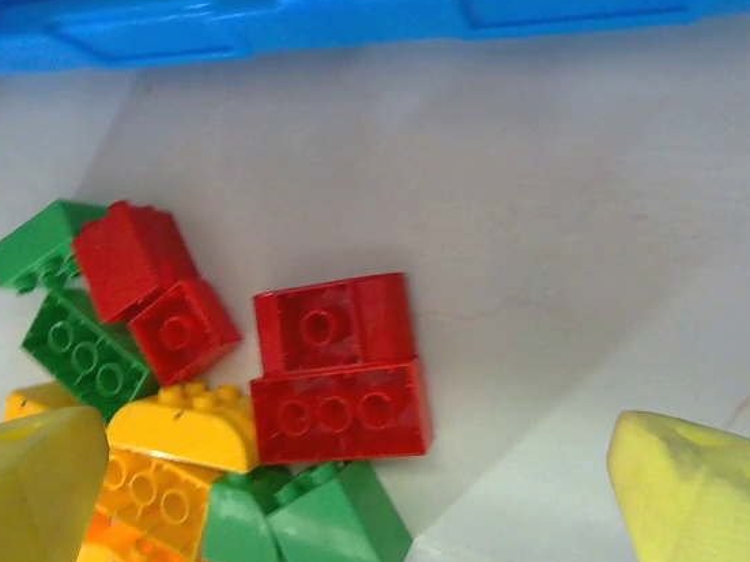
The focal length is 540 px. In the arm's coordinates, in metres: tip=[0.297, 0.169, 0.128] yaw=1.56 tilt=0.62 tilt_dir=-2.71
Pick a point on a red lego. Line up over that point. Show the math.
Red lego: at (131, 253)
Going straight down, the gripper lands at: (446, 358)
Offset right in the picture ≈ -0.121 m
Offset up in the picture ≈ 0.040 m
Picture right, in the arm's axes = (cos(yaw), sin(yaw)) = (cos(1.56), sin(1.56)) = (0.011, 1.000)
Picture up, in the arm's axes = (-sin(yaw), cos(yaw)) = (-1.000, 0.011)
Move = offset right × picture right + offset up × picture up = -0.121 × (0.011, 1.000) + 0.040 × (-1.000, 0.011) = (-0.041, -0.121) m
New position = tip + move = (0.297, 0.169) + (-0.041, -0.121) = (0.256, 0.048) m
Distance to move = √((-0.041)² + (-0.121)²) = 0.128 m
Lined up before moving (within 0.02 m)? 0.128 ≥ 0.02, so no
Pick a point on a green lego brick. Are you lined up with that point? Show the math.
Green lego brick: at (31, 257)
Going straight down, the gripper lands at: (446, 358)
Offset right in the picture ≈ -0.172 m
Offset up in the picture ≈ 0.038 m
Picture right, in the arm's axes = (cos(yaw), sin(yaw)) = (cos(1.56), sin(1.56)) = (0.011, 1.000)
Picture up, in the arm's axes = (-sin(yaw), cos(yaw)) = (-1.000, 0.011)
Move = offset right × picture right + offset up × picture up = -0.172 × (0.011, 1.000) + 0.038 × (-1.000, 0.011) = (-0.040, -0.172) m
New position = tip + move = (0.297, 0.169) + (-0.040, -0.172) = (0.257, -0.003) m
Distance to move = √((-0.040)² + (-0.172)²) = 0.177 m
Lined up (within 0.02 m)? 0.177 ≥ 0.02, so no
